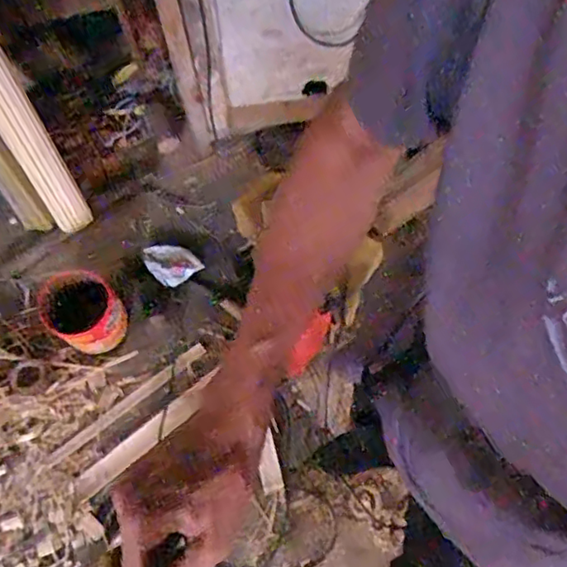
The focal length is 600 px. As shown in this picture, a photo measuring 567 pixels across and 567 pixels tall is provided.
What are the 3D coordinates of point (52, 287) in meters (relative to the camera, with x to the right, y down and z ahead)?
(-0.518, 0.008, 1.337)

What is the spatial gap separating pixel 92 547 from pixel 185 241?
0.67 metres

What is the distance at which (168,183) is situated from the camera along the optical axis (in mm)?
1413

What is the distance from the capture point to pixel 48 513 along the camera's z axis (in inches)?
46.89

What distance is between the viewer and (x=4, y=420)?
121.0cm

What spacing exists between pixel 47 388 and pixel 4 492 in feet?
0.71

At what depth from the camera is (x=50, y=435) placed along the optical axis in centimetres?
123.1

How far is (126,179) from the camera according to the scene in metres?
1.40

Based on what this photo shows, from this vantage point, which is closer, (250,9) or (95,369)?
(250,9)

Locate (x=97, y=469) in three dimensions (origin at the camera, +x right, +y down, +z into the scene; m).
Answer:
(-0.382, 0.381, 1.222)

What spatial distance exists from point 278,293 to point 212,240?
21.0cm

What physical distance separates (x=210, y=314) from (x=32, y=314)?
0.39m

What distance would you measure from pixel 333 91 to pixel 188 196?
412 mm

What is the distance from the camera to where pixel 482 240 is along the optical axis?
310mm

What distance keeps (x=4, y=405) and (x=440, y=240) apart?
1128 mm

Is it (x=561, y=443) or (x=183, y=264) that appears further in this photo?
(x=183, y=264)

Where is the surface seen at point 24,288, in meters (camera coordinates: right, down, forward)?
(-0.580, 0.012, 1.334)

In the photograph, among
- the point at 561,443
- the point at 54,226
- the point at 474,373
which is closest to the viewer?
the point at 561,443

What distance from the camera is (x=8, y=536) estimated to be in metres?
1.17

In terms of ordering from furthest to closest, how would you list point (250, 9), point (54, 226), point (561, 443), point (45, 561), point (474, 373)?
point (54, 226)
point (45, 561)
point (250, 9)
point (474, 373)
point (561, 443)

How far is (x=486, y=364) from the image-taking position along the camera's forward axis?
34.5cm

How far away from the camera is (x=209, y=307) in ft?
4.37

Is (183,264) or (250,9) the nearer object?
(250,9)
